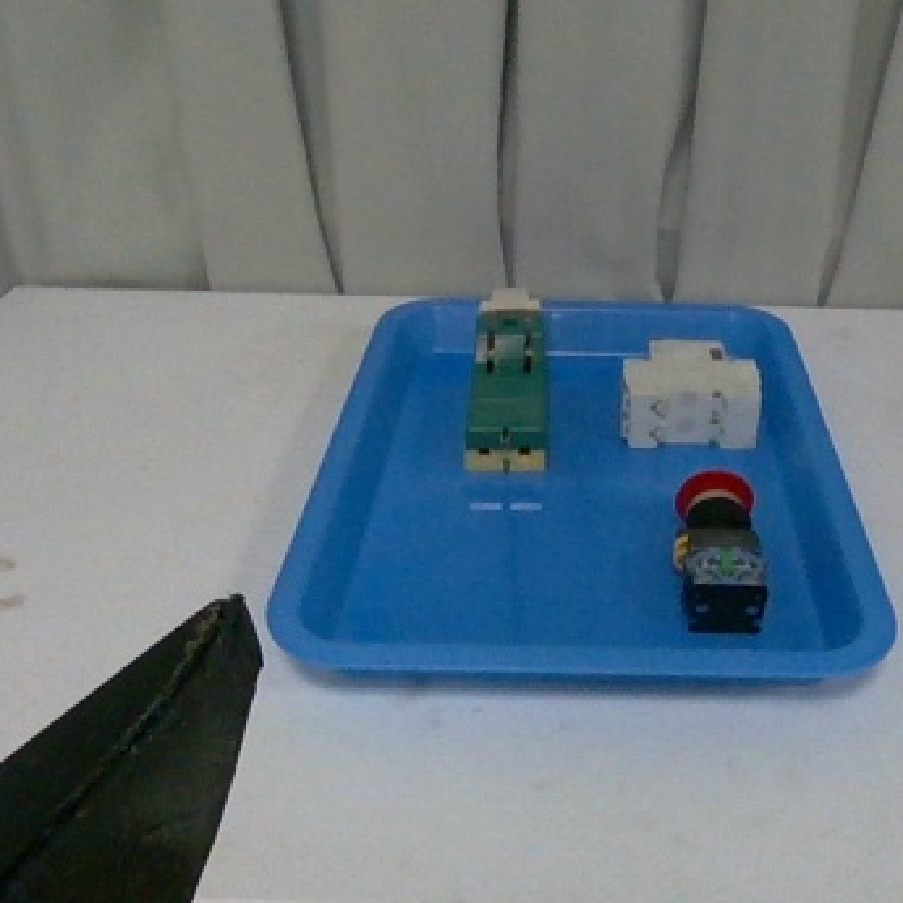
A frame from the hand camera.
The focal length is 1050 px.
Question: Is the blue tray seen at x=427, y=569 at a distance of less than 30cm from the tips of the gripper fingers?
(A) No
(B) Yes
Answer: A

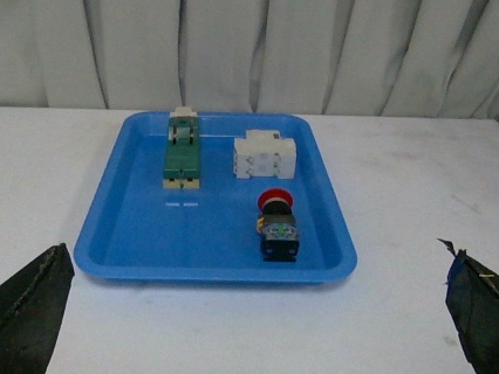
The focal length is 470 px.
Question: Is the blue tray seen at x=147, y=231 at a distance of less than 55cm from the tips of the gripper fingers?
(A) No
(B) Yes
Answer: B

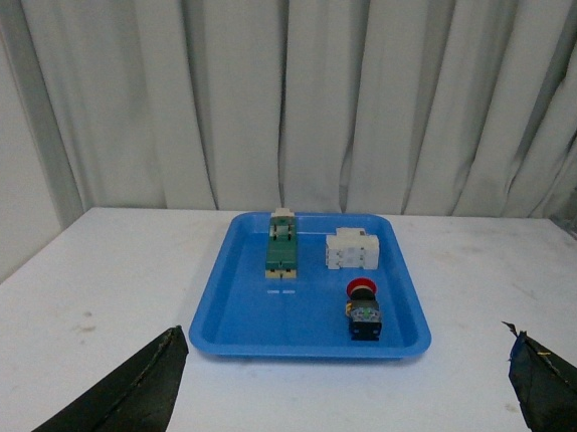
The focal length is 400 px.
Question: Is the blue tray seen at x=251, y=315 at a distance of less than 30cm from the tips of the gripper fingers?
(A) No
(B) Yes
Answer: A

